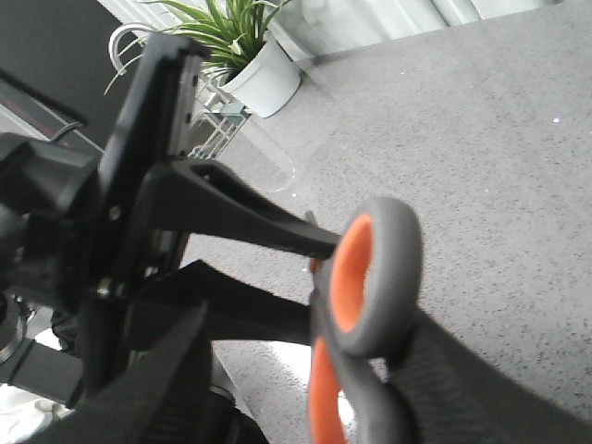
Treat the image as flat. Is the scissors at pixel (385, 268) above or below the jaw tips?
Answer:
above
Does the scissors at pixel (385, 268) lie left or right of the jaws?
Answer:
right
